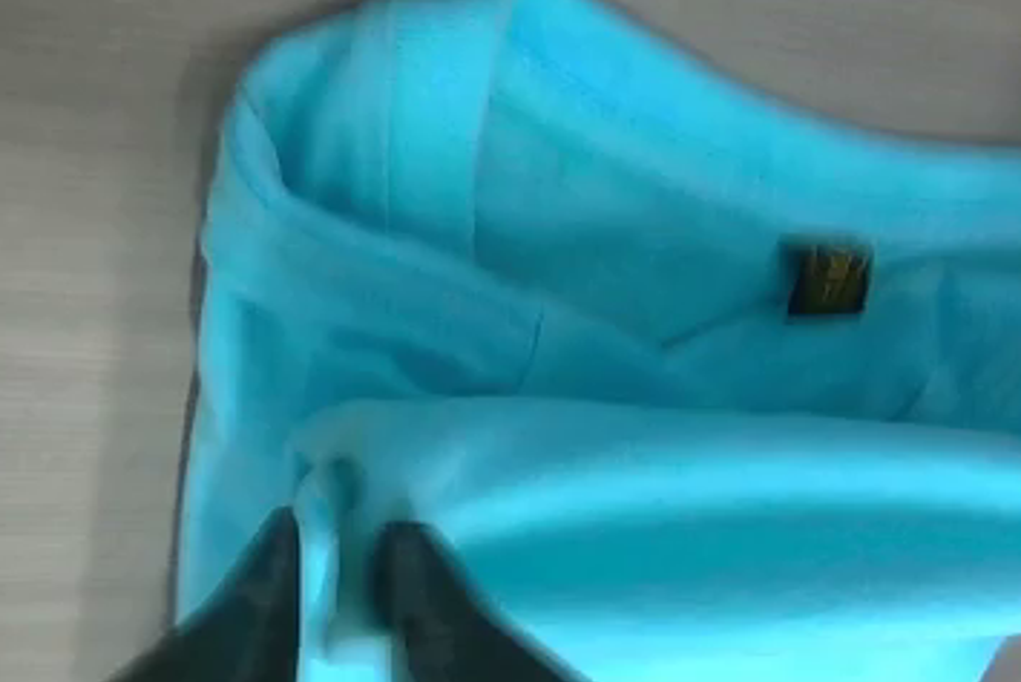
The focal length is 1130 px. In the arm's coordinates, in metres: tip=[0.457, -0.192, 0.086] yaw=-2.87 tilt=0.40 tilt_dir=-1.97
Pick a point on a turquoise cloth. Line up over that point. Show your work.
Turquoise cloth: at (498, 237)
Going straight down, the gripper lands at: (351, 527)
Error right in the picture ≈ 0.042 m
Error up in the picture ≈ 0.011 m
Picture right, in the arm's axes = (cos(yaw), sin(yaw)) = (cos(-2.87), sin(-2.87)) = (-0.963, -0.268)
Picture up, in the arm's axes = (-sin(yaw), cos(yaw)) = (0.268, -0.963)
Move = error right × picture right + error up × picture up = 0.042 × (-0.963, -0.268) + 0.011 × (0.268, -0.963) = (-0.037, -0.022) m
New position = tip + move = (0.457, -0.192) + (-0.037, -0.022) = (0.420, -0.214) m
Length of the move = √((-0.037)² + (-0.022)²) = 0.043 m
Lined up before the move (within 0.02 m)? 0.043 ≥ 0.02, so no
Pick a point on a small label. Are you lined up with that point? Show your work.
Small label: at (829, 274)
Going straight down, the gripper lands at: (351, 527)
Error right in the picture ≈ 0.109 m
Error up in the picture ≈ -0.002 m
Picture right, in the arm's axes = (cos(yaw), sin(yaw)) = (cos(-2.87), sin(-2.87)) = (-0.963, -0.268)
Picture up, in the arm's axes = (-sin(yaw), cos(yaw)) = (0.268, -0.963)
Move = error right × picture right + error up × picture up = 0.109 × (-0.963, -0.268) + (-0.002) × (0.268, -0.963) = (-0.106, -0.027) m
New position = tip + move = (0.457, -0.192) + (-0.106, -0.027) = (0.351, -0.219) m
Length of the move = √((-0.106)² + (-0.027)²) = 0.109 m
Lined up (within 0.02 m)? 0.109 ≥ 0.02, so no
